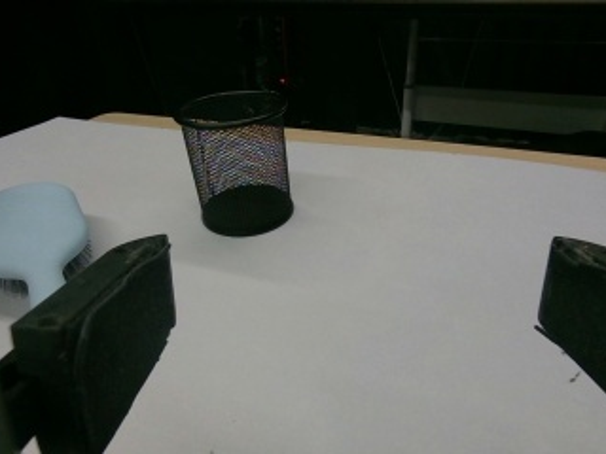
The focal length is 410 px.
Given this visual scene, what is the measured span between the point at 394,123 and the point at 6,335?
1.84 m

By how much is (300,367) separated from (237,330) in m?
0.05

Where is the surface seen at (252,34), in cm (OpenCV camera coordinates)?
(-21.1, -81.4, 174.4)

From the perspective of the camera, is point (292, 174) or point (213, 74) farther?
point (213, 74)

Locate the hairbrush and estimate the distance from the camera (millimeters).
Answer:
(35,237), 293 millimeters

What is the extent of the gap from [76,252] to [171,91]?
59.12 inches

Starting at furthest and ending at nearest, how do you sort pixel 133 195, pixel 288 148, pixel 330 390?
1. pixel 288 148
2. pixel 133 195
3. pixel 330 390

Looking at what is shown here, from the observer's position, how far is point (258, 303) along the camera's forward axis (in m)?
0.28

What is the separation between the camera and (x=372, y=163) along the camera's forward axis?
17.92 inches

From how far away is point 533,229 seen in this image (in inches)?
13.12

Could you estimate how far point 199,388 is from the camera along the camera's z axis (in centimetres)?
22.7

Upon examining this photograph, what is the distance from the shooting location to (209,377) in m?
0.23

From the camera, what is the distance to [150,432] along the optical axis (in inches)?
8.15

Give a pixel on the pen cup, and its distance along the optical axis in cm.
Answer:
(237, 161), 31.2 cm

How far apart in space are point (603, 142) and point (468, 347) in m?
1.07

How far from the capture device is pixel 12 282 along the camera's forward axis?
311mm

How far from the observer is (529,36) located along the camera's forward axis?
59.86 inches

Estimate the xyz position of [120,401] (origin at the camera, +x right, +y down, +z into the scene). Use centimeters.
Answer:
(-3.1, 3.0, 7.1)

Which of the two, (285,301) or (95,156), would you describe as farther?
(95,156)
